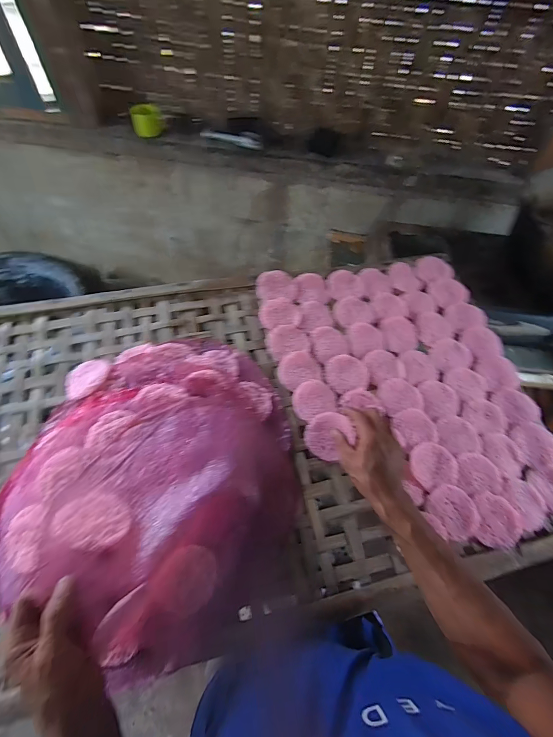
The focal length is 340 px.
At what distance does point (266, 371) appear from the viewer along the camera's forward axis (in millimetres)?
612

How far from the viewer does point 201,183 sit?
1.23m

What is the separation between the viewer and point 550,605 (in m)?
1.26

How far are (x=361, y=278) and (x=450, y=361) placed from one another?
0.25 meters

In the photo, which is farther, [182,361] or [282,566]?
[182,361]

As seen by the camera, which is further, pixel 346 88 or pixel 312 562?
pixel 346 88

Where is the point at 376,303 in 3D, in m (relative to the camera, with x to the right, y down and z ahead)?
(0.213, -0.138, 0.721)

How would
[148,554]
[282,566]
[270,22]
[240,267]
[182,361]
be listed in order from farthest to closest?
[240,267], [270,22], [182,361], [282,566], [148,554]

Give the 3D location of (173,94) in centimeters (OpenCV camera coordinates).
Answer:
(-32.7, -86.9, 107.7)

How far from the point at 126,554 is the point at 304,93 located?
130.2cm

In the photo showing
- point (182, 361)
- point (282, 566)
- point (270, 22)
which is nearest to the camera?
point (282, 566)

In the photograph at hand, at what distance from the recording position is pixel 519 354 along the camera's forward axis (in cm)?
106.7

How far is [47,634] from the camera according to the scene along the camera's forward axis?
30.2 centimetres

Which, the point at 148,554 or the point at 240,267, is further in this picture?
the point at 240,267

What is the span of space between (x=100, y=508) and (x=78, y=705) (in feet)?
0.58

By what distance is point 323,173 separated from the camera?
1140mm

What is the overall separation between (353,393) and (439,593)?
31.0 centimetres

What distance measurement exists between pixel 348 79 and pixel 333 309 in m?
0.83

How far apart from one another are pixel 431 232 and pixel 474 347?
57.4 centimetres

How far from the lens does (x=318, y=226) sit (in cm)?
126.3

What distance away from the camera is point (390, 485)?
17.95 inches

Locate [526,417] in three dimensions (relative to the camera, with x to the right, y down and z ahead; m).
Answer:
(0.454, 0.089, 0.616)

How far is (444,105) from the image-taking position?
108.0cm
